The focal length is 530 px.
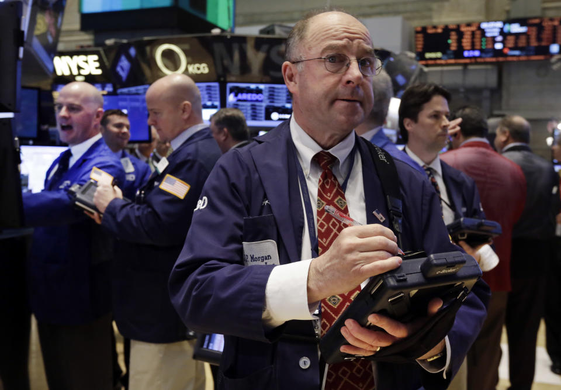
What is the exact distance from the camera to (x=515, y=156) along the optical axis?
4.43 metres

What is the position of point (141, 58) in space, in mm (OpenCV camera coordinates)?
(-1945, -1908, 7336)

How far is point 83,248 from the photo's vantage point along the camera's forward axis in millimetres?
2891

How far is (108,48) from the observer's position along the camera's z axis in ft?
25.9

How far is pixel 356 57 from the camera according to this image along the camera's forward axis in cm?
147

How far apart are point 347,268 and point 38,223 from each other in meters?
2.12

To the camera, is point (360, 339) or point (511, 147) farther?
point (511, 147)

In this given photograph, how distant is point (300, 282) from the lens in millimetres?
1114

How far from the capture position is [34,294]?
112 inches

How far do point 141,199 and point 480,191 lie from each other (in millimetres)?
2250

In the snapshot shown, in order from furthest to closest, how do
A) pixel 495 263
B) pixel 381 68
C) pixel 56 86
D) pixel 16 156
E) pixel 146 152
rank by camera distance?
pixel 56 86 > pixel 146 152 > pixel 495 263 > pixel 16 156 > pixel 381 68

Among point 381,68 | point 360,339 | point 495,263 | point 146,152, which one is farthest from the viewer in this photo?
point 146,152

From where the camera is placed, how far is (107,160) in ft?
9.91

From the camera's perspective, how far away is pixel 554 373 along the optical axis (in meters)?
4.69

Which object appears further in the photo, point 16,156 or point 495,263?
point 495,263

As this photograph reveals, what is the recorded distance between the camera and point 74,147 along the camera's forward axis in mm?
3086

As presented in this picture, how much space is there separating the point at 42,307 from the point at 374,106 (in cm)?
208

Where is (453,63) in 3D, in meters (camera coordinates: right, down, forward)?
(3.55, -2.71, 10.82)

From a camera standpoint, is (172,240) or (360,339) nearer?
(360,339)

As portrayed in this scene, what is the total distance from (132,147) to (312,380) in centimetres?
687

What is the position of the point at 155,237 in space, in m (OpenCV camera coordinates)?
(-0.60, 0.20, 2.54)

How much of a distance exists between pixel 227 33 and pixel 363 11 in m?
5.79

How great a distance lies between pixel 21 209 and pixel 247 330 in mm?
1549
